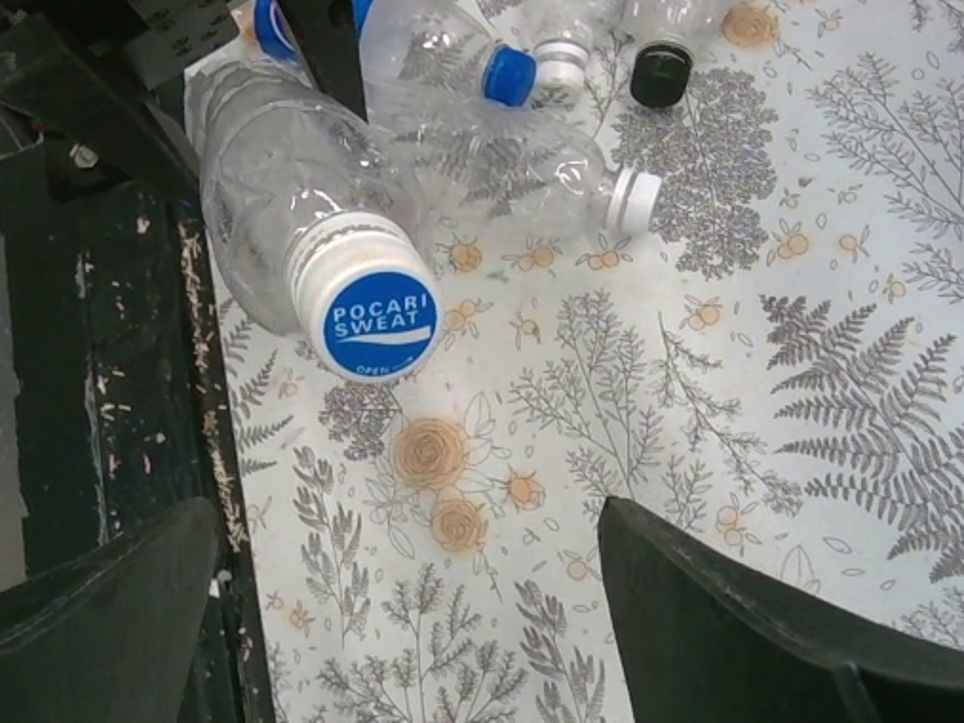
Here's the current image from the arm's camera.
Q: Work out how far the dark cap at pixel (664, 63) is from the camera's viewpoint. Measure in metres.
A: About 0.395 m.
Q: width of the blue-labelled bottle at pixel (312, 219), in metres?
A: Around 0.057 m across.
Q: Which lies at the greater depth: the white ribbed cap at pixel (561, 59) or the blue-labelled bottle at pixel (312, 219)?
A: Probably the white ribbed cap.
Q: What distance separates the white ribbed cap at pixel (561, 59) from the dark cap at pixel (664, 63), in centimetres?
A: Estimated: 5.8 cm.
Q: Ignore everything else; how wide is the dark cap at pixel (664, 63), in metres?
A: Close to 0.030 m.
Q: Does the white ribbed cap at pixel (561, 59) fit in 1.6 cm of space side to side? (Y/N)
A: N
